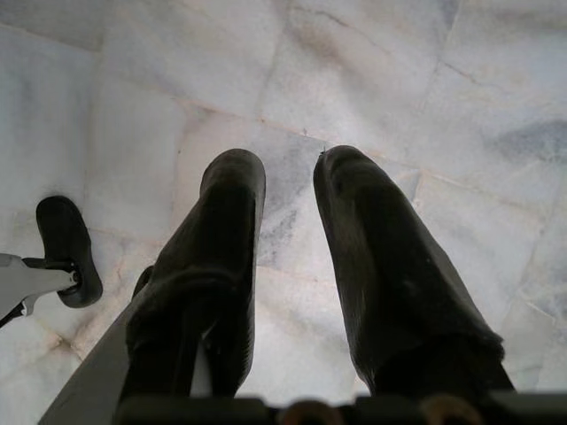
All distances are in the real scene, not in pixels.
* **pixel (485, 94) / pixel (64, 14) distance:** 75 cm.
* **pixel (48, 359) z distance from camera:** 65 cm.
* **pixel (485, 94) observed depth:** 67 cm.
